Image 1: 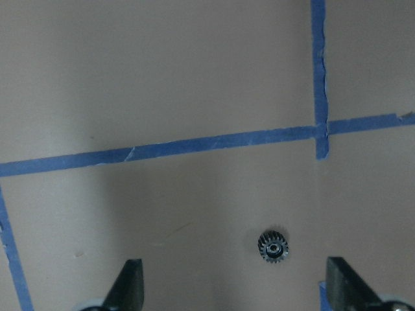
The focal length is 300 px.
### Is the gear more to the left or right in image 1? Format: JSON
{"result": "right"}

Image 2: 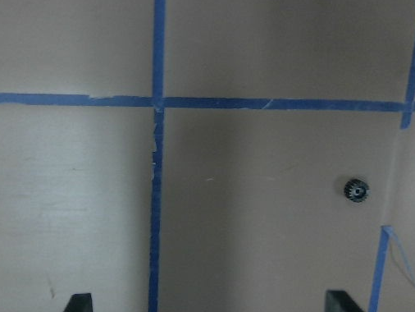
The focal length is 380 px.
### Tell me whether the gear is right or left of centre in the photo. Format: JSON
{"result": "right"}

